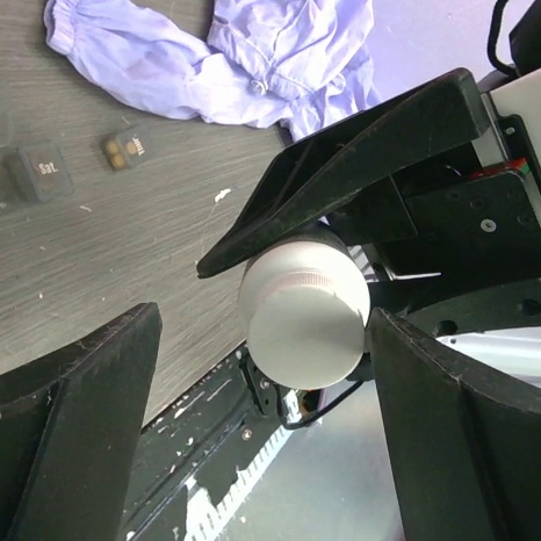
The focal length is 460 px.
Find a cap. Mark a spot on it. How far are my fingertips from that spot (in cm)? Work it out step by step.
Where the fingertips would meet: at (262, 316), depth ≈ 14.9 cm
Cap: at (304, 296), depth ≈ 14.6 cm
Ahead = object depth - fingertip depth = 14.6 - 14.9 = -0.3 cm
Right of the fingertips ≈ 1.3 cm
Down from the fingertips ≈ -0.7 cm
Total distance = √(ahead² + right² + down²) = √((-0.3)² + 1.3² + (-0.7)²) = 1.5 cm
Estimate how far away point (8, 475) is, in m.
0.062
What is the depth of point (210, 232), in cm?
46.2
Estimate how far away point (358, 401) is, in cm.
67.6
